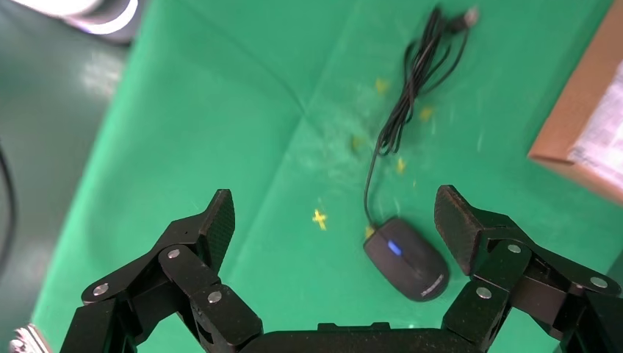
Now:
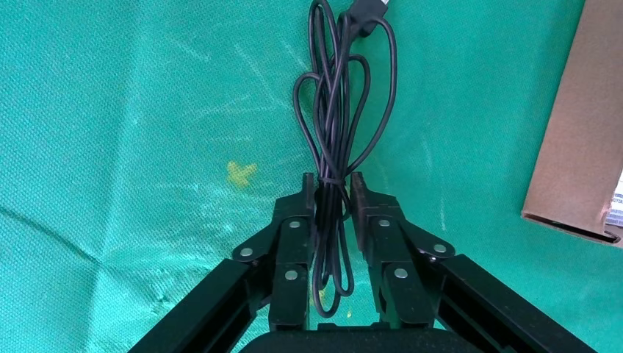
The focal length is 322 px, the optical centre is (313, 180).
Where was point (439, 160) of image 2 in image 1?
[486, 106]
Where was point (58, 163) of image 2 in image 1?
[304, 57]
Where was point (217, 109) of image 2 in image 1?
[380, 49]
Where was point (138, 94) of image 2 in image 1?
[348, 33]
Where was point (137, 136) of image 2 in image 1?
[341, 53]
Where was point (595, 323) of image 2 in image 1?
[562, 244]
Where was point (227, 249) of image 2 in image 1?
[365, 124]
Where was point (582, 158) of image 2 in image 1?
[568, 120]
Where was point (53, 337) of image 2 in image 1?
[274, 143]
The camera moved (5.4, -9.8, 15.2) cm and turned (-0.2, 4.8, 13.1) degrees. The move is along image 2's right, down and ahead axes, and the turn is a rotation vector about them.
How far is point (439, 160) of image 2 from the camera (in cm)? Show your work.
Match in image 1: (486, 106)
Lens distortion: small
With the camera's turn undone = (486, 106) rotated by (0.2, -4.8, -13.1) degrees = (433, 75)
Shift in y = 75 - 160 = -85 px
Pixels from centre = 75 - 180 = -105 px
Depth = (focal length × move down - pixels from centre × move ahead) / shift = (322 × (-9.8) - (-105) × 15.2) / (-85) = (-3155.6 - (-1596)) / (-85) = -1559.6 / (-85) = 18.3 cm
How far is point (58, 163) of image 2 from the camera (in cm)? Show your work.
Match in image 1: (304, 57)
Lens distortion: small
With the camera's turn undone = (304, 57) rotated by (0.2, -4.8, -13.1) degrees = (249, 63)
Shift in x = 249 - 58 = 191 px
Pixels from centre = 249 - 313 = -64 px
Depth = (focal length × move right - pixels from centre × move ahead) / shift = (322 × 5.4 - (-64) × 15.2) / 191 = (1738.8 - (-972.8)) / 191 = 2711.6 / 191 = 14.2 cm
